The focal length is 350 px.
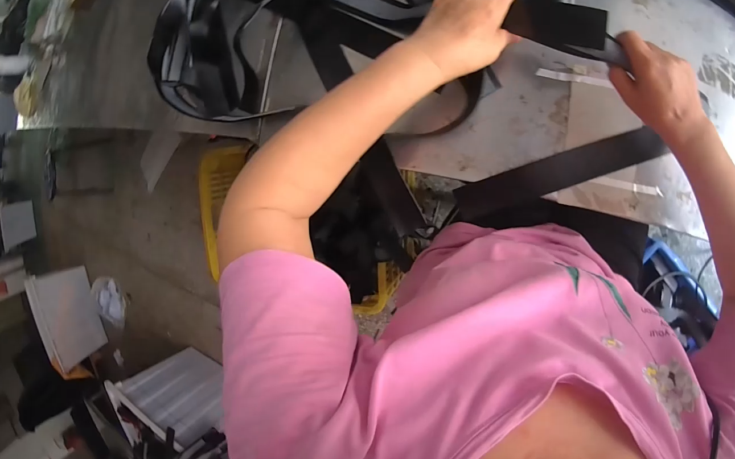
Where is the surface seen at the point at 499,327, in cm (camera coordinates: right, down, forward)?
(8.9, 6.8, 22.0)

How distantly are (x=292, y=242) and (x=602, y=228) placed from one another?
40.9 cm

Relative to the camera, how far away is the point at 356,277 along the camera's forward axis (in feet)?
3.080

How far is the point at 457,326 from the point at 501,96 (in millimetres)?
277

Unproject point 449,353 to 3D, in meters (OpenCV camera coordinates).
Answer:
(0.049, 0.078, 0.204)

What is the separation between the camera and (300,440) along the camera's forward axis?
0.492ft

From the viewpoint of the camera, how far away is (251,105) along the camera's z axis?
1.580ft

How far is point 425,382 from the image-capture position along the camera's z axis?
7.48 inches

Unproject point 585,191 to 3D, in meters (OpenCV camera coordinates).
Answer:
(0.246, -0.046, 0.342)

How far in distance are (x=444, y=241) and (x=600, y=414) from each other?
33.9cm

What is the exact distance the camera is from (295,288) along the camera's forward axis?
0.226 meters

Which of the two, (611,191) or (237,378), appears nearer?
(237,378)

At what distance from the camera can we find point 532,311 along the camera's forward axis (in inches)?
8.94

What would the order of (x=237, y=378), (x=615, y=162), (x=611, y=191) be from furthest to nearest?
(x=615, y=162) > (x=611, y=191) > (x=237, y=378)

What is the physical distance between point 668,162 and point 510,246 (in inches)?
9.23

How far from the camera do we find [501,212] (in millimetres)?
429

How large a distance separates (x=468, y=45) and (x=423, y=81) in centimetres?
5.1

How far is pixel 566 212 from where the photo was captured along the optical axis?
1.373 feet

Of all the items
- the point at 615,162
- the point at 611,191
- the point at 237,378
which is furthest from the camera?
the point at 615,162

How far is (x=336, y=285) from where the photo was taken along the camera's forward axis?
267 millimetres

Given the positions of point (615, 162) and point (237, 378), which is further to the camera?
point (615, 162)

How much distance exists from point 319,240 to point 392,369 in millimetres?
753
